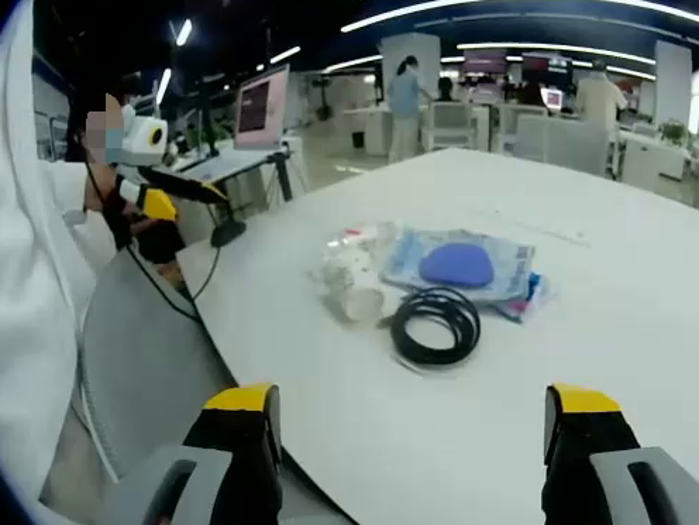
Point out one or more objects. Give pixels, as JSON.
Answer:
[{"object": "cable", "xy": [434, 322]}, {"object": "grey chair", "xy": [150, 350]}]

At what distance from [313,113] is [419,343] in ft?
18.434

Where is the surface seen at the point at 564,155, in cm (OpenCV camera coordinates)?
(91.5, -47.2, 98.9)

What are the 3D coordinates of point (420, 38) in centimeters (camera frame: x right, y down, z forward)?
(105.2, -392.6, 404.5)

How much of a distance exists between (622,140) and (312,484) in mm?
3342

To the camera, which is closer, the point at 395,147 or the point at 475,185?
the point at 475,185

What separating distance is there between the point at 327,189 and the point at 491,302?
2.180 ft

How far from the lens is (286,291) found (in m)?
0.474

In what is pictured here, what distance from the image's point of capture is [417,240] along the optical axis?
1.551 feet

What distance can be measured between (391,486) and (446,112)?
3.194 metres

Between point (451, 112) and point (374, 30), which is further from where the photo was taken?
point (374, 30)

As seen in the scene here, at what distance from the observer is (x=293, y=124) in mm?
5016

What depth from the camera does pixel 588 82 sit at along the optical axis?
1.650 m

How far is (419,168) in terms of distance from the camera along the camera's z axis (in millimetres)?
977

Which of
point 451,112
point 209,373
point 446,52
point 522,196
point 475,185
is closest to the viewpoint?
point 209,373

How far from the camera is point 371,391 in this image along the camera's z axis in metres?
0.294

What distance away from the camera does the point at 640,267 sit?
0.345 meters

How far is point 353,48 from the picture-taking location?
14.760ft
